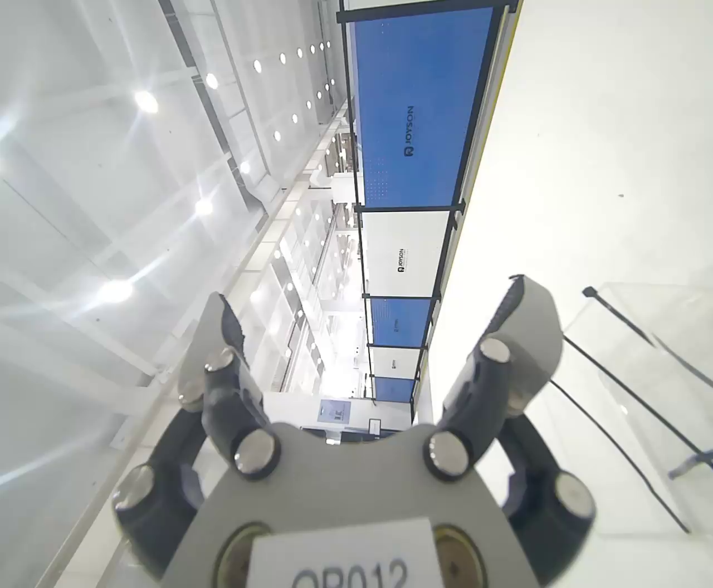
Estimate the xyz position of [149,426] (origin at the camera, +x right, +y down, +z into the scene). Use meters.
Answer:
(-3.567, 2.456, 4.132)

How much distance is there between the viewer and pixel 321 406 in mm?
5883

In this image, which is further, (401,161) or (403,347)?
(403,347)

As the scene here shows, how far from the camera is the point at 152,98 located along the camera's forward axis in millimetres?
3176

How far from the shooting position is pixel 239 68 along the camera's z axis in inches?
176.74

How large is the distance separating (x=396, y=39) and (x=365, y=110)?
45.7 centimetres

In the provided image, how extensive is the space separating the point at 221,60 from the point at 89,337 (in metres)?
4.675

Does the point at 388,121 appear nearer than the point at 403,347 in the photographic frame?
Yes

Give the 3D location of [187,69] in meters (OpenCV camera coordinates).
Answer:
(-2.525, -3.055, 3.589)

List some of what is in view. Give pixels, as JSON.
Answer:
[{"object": "zip ties", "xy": [628, 391]}]

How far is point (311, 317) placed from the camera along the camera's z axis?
674.0 centimetres

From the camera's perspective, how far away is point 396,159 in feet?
7.385

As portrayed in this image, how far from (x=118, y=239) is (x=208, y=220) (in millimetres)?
1619

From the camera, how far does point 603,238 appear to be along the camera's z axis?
0.596ft

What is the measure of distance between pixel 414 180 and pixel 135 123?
11.761 feet

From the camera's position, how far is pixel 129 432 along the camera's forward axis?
3.796 meters

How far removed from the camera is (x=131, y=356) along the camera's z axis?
3807 millimetres
